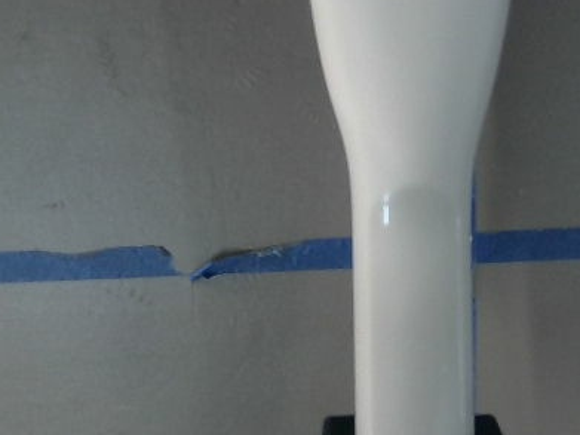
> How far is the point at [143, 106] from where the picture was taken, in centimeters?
around 19.1 centimeters
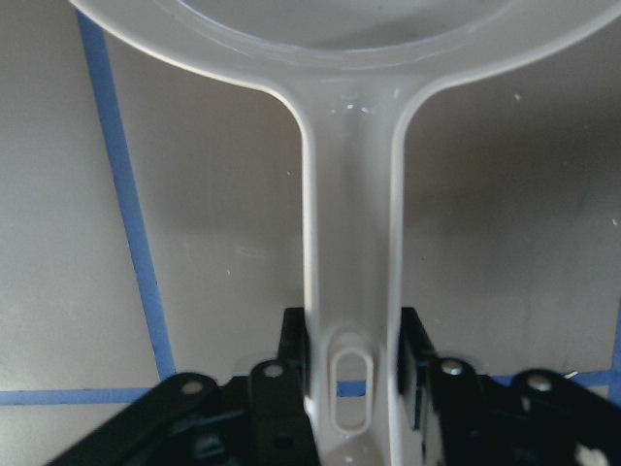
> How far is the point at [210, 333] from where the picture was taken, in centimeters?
around 23.4 centimeters
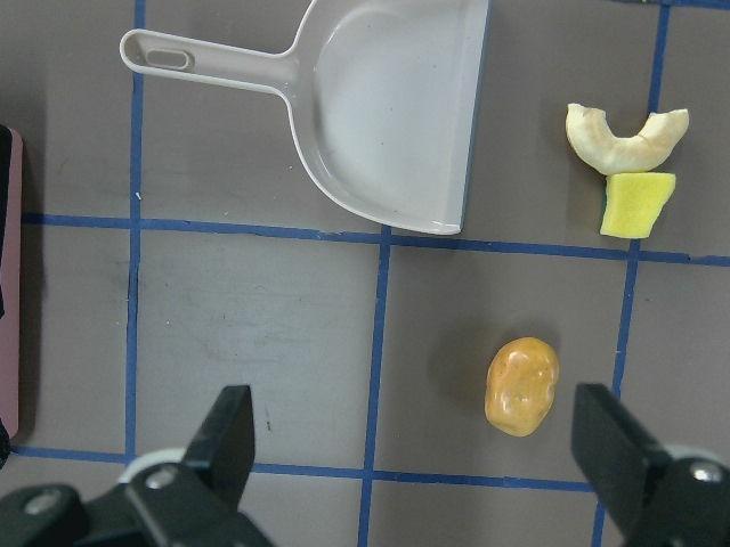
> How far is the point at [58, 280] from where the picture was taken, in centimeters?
around 51.0 centimeters
